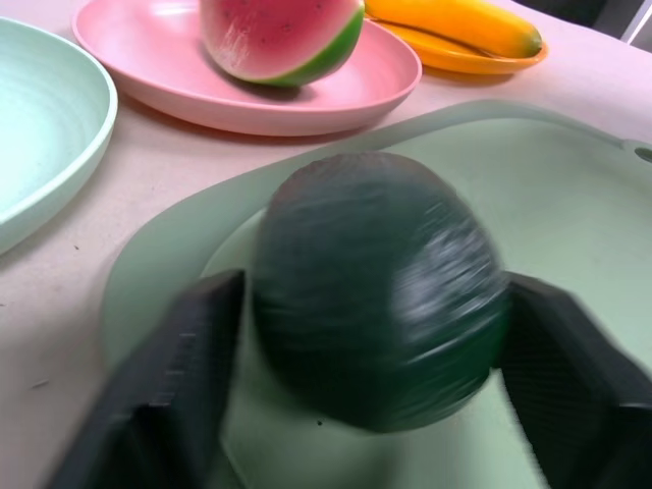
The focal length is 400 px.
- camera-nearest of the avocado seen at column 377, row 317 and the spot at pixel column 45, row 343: the avocado seen at column 377, row 317
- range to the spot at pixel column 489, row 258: 0.082 m
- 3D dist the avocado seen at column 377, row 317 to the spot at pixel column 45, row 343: 0.095 m
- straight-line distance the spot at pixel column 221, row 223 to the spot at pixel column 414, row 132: 0.126 m
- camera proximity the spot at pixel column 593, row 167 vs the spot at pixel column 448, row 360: the spot at pixel column 448, row 360
